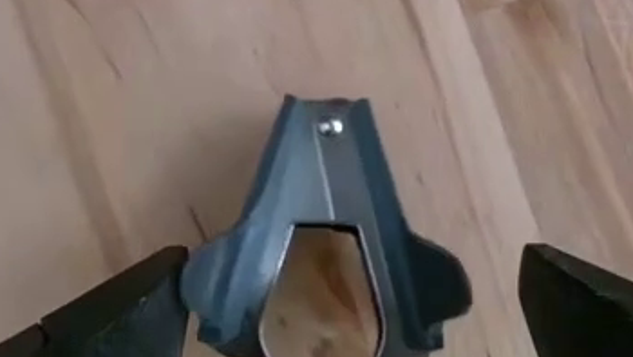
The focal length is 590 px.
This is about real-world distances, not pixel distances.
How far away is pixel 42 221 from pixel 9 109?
1.04 inches

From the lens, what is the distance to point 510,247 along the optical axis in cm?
13.2

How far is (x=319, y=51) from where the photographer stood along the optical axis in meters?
0.132

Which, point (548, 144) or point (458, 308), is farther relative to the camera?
point (548, 144)

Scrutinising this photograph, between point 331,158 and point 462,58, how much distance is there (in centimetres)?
4.5

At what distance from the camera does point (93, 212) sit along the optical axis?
0.131m

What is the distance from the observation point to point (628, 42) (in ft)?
0.433

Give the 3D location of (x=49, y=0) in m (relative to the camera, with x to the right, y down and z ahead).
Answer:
(-0.061, -0.040, 0.131)

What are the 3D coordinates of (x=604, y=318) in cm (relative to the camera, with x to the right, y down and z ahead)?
(4.0, 1.9, 8.2)

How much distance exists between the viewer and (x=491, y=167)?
0.132 meters

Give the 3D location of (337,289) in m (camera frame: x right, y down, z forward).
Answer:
(0.005, 0.025, 0.131)

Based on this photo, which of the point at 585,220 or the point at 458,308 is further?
the point at 585,220

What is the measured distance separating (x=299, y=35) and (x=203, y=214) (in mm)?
46

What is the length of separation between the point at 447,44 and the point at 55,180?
94 mm

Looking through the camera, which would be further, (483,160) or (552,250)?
(483,160)

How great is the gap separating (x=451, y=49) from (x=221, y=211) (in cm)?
6.3

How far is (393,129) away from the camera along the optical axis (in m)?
0.132

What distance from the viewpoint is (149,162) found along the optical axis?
131mm

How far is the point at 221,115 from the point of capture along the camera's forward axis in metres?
0.131

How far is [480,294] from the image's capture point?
5.18 inches

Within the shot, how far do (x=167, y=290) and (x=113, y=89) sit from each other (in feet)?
0.193
